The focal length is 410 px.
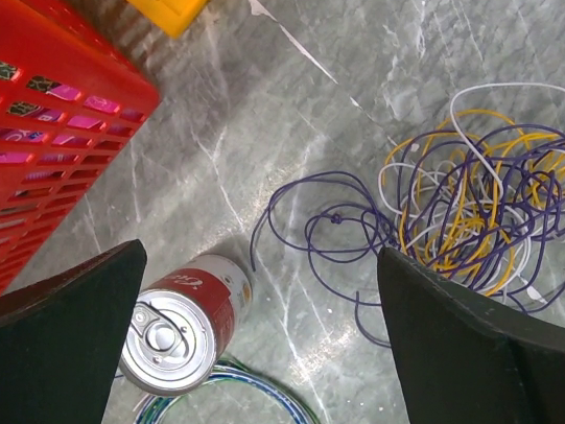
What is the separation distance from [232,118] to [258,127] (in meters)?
0.02

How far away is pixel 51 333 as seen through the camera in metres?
0.09

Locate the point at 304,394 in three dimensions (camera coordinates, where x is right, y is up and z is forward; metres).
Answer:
(0.018, -0.150, 0.339)

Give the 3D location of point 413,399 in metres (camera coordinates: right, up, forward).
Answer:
(0.035, -0.051, 0.111)

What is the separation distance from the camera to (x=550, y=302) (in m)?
0.30

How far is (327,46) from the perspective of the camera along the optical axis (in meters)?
0.31

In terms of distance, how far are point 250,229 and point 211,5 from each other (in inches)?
7.07

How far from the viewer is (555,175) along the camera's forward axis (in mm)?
273

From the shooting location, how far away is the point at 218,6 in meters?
0.32

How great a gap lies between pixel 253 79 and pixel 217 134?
0.05 m

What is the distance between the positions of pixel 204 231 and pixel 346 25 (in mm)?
195

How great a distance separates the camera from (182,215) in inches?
13.30

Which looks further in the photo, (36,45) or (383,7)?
(383,7)

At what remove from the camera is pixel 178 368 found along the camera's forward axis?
0.24 meters

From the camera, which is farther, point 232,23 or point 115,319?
point 232,23

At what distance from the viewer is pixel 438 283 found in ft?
0.35

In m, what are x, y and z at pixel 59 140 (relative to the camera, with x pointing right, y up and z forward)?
(-0.133, 0.043, 0.239)

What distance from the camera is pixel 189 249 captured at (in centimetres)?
34.0

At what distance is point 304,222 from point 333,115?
0.09 metres

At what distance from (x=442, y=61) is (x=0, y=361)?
1.028 feet

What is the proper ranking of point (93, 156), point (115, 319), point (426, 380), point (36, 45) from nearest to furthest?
point (426, 380) → point (115, 319) → point (36, 45) → point (93, 156)

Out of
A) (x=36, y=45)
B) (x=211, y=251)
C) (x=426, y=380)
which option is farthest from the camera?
(x=211, y=251)
